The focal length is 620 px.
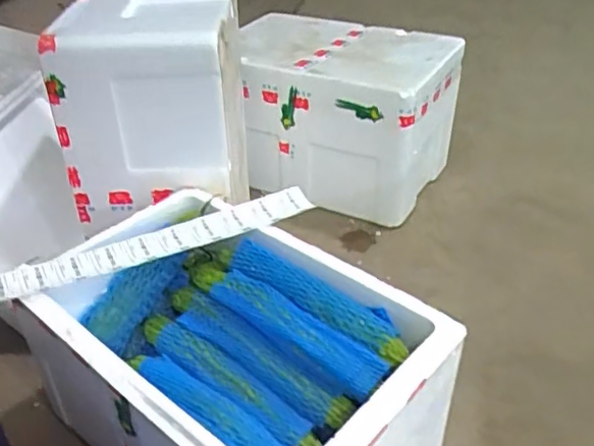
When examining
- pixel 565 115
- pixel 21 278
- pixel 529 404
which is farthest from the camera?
pixel 565 115

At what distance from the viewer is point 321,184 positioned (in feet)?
3.92

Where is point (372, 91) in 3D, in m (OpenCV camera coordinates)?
(0.126, -0.222, 1.059)

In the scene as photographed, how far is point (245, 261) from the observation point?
0.76m

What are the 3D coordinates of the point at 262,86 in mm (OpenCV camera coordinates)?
(-63, -247, 1123)

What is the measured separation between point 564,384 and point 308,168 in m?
0.57

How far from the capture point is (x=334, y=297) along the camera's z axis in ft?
2.27

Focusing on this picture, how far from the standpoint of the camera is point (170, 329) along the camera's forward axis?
74.7 cm

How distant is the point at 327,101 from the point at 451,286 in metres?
0.38

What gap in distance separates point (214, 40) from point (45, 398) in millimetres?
523

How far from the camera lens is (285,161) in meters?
1.20

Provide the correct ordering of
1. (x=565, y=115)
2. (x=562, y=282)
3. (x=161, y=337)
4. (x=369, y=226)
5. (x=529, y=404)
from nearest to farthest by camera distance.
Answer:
(x=161, y=337) < (x=529, y=404) < (x=562, y=282) < (x=369, y=226) < (x=565, y=115)

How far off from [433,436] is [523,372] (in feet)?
0.85

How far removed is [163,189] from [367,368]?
15.00 inches

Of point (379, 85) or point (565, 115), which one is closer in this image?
point (379, 85)

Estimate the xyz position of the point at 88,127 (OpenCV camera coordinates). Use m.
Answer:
(-0.279, -0.127, 0.819)

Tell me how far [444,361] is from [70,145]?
1.779 ft

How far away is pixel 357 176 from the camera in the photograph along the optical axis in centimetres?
115.8

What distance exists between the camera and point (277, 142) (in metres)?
1.17

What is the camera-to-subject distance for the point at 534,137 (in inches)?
57.85

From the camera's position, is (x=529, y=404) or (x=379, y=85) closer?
(x=529, y=404)

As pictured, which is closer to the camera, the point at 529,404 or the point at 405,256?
the point at 529,404

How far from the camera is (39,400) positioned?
0.82 m
